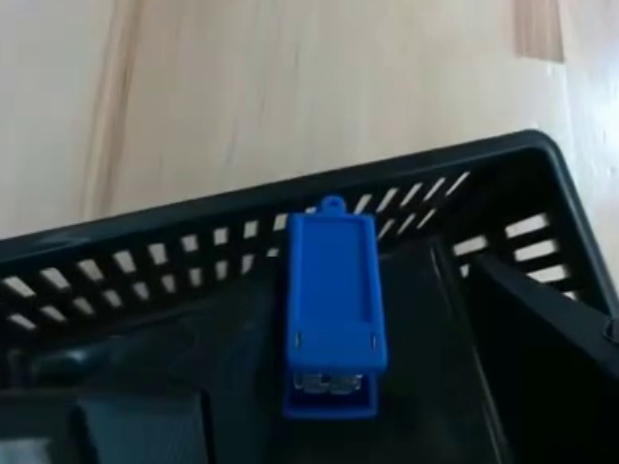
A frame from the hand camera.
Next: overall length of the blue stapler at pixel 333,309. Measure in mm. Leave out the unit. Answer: 44
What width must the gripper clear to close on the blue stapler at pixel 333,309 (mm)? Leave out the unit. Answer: 17
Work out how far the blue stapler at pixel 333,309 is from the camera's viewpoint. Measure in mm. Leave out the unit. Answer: 91
